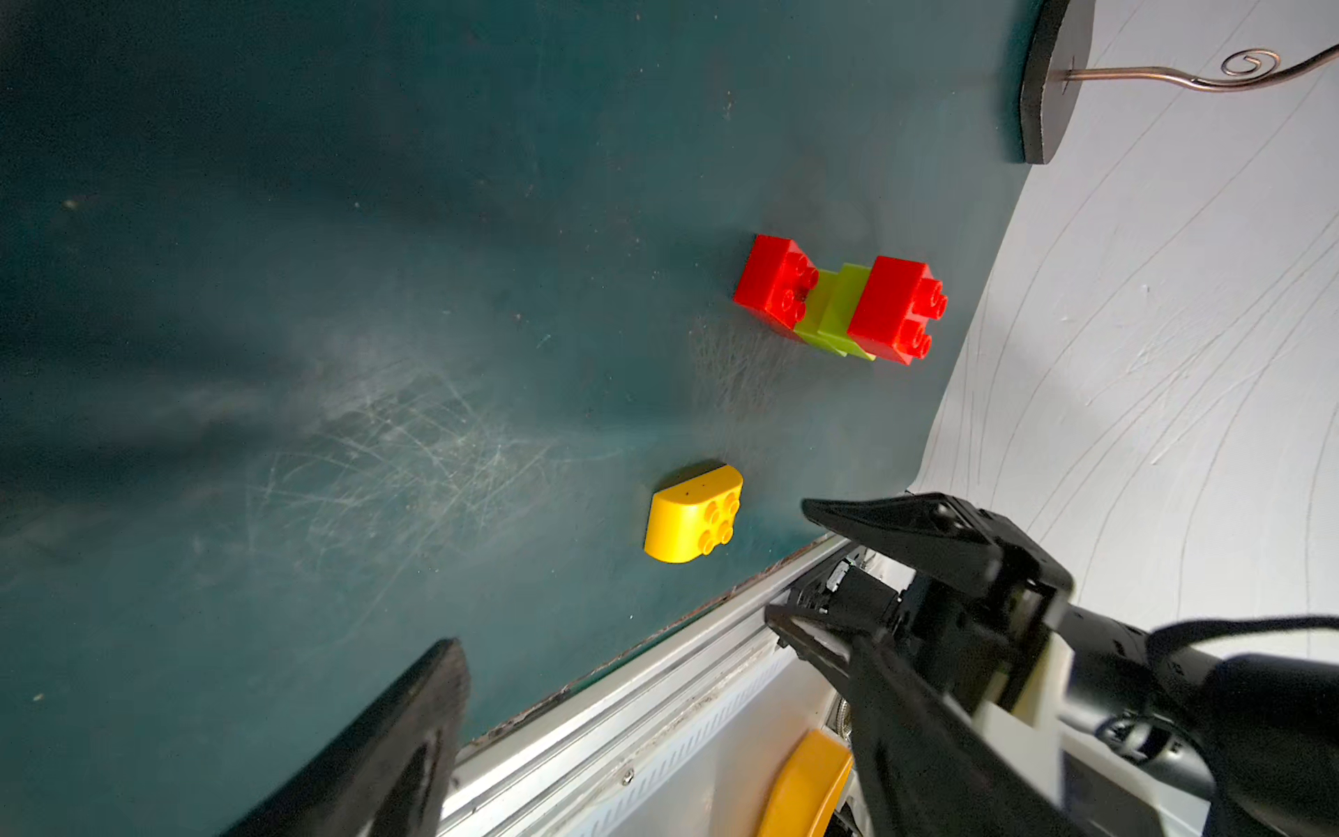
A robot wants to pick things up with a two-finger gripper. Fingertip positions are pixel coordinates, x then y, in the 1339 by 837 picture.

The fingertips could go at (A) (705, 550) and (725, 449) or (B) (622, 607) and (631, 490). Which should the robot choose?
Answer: A

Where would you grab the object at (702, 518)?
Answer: [[680, 576], [705, 442]]

